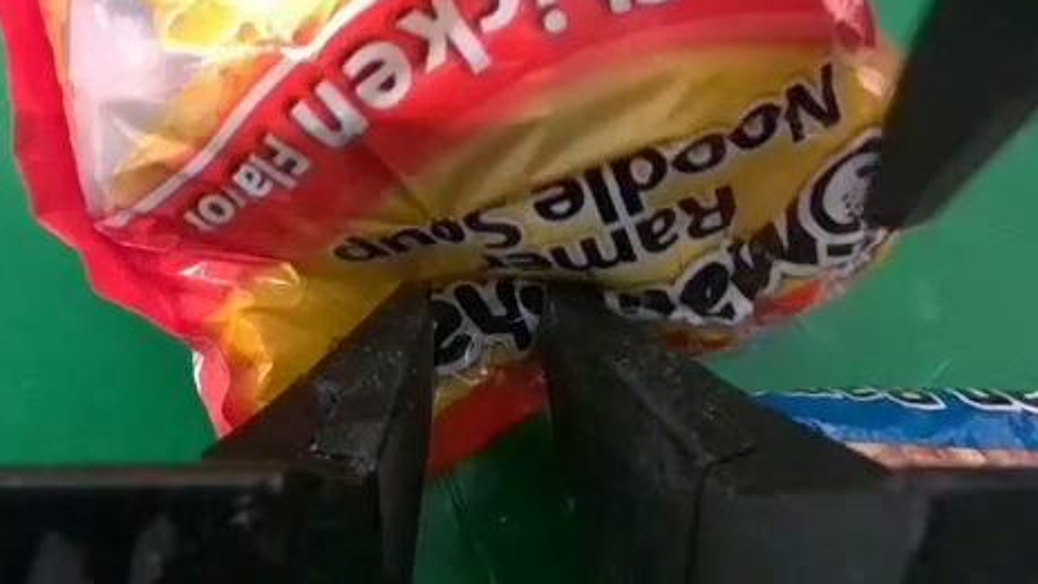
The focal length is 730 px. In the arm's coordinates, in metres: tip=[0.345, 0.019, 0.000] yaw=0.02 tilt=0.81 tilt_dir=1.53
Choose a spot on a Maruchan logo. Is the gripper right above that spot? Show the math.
Maruchan logo: at (484, 325)
Spot straight below the gripper: (489, 314)
Error right in the picture ~ -0.003 m
Error up in the picture ~ -0.005 m
Picture right, in the arm's axes = (cos(yaw), sin(yaw)) = (cos(0.02), sin(0.02)) = (1.000, 0.020)
Picture up, in the arm's axes = (-sin(yaw), cos(yaw)) = (-0.020, 1.000)
Move = error right * picture right + error up * picture up = -0.003 * (1.000, 0.020) + (-0.005) * (-0.020, 1.000) = (-0.003, -0.005) m
New position = tip + move = (0.345, 0.019) + (-0.003, -0.005) = (0.342, 0.014) m
Distance to move = sqrt((-0.003)**2 + (-0.005)**2) = 0.006 m
Lined up (within 0.02 m)? 0.006 < 0.02, so yes
